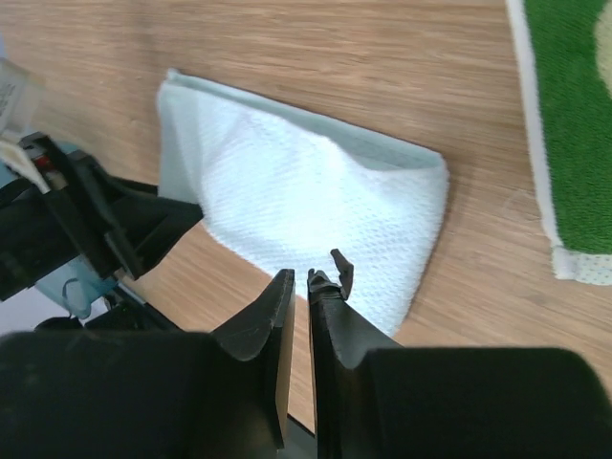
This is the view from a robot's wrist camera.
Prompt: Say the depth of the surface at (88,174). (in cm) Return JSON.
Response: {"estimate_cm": 23.2}

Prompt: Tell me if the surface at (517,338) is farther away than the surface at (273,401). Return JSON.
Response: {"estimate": true}

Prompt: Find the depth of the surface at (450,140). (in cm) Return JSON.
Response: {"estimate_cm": 18.5}

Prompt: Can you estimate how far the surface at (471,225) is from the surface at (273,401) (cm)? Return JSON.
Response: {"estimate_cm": 15.3}

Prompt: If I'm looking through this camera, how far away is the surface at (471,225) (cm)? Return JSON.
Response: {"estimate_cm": 19.4}

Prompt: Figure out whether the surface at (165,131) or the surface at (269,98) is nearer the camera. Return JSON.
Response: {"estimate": "surface at (269,98)"}

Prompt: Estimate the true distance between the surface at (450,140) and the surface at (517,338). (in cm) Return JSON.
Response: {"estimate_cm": 11.3}

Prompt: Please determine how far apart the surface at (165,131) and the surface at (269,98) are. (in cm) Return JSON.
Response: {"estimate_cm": 11.0}

